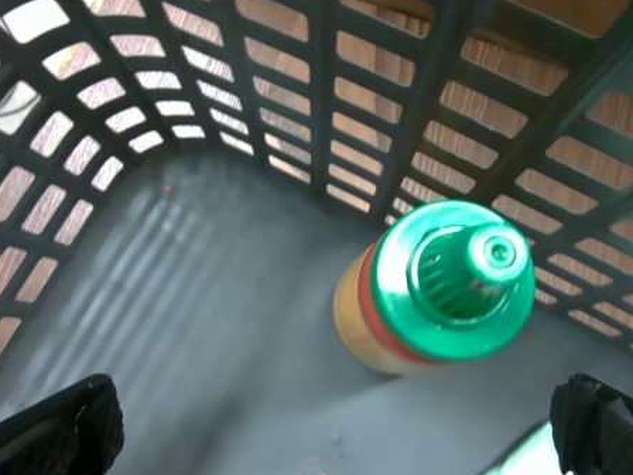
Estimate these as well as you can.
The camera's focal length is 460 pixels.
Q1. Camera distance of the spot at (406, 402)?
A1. Around 24.8 centimeters.

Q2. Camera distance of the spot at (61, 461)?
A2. Around 8.0 centimeters.

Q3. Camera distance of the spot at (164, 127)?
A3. Around 25.8 centimeters.

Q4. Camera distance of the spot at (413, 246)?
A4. Around 10.7 centimeters.

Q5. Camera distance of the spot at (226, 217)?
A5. Around 27.8 centimeters.

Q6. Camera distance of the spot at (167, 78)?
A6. Around 21.8 centimeters.

